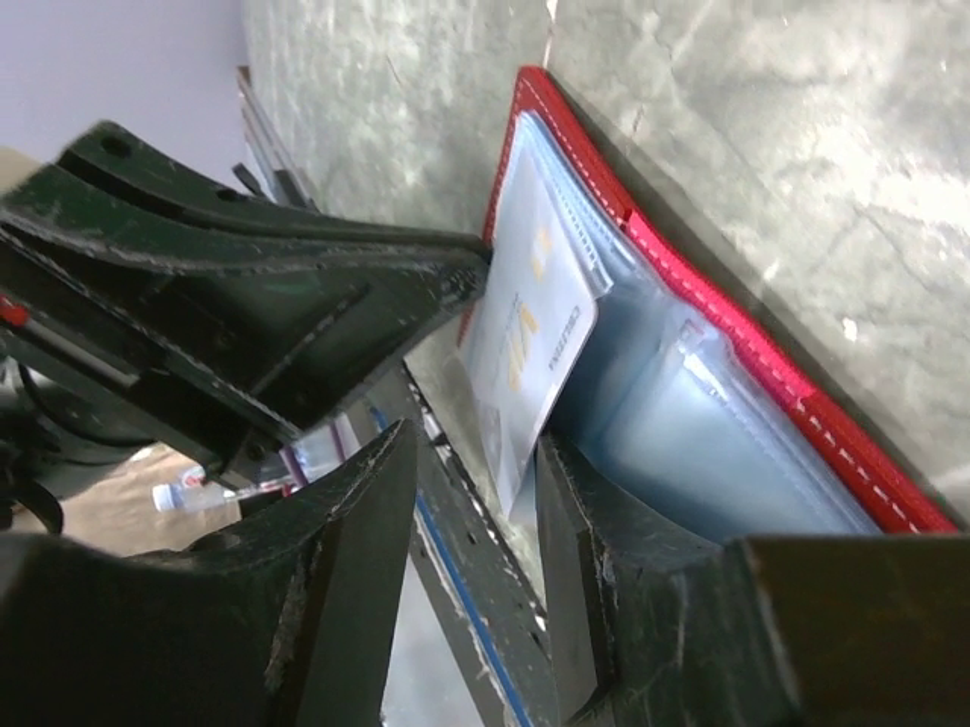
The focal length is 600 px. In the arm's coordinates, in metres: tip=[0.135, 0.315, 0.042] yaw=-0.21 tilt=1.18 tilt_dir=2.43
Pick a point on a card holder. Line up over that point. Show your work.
Card holder: pixel (661, 408)
Going straight down, the gripper lands at: (519, 423)
Gap right in the picture ≈ 0.041 m
Gap up in the picture ≈ 0.022 m
Picture right, in the arm's axes = (cos(yaw), sin(yaw)) = (cos(-0.21), sin(-0.21)) = (0.978, -0.208)
Picture up, in the arm's axes = (-sin(yaw), cos(yaw)) = (0.208, 0.978)
Move = gap right * picture right + gap up * picture up = 0.041 * (0.978, -0.208) + 0.022 * (0.208, 0.978) = (0.045, 0.013) m
Goal = tip + move = (0.135, 0.315) + (0.045, 0.013) = (0.180, 0.328) m
Length of the move = sqrt(0.045^2 + 0.013^2) = 0.047 m
Lined up to begin with (within 0.02 m)? 0.047 >= 0.02, so no
